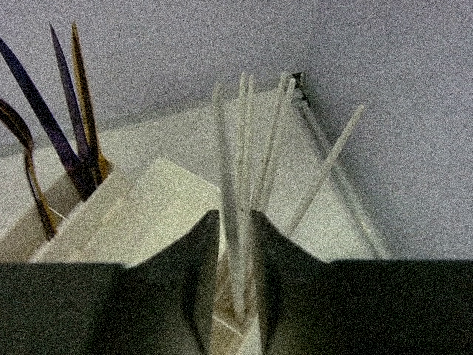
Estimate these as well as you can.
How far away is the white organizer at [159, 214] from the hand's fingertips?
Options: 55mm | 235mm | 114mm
235mm
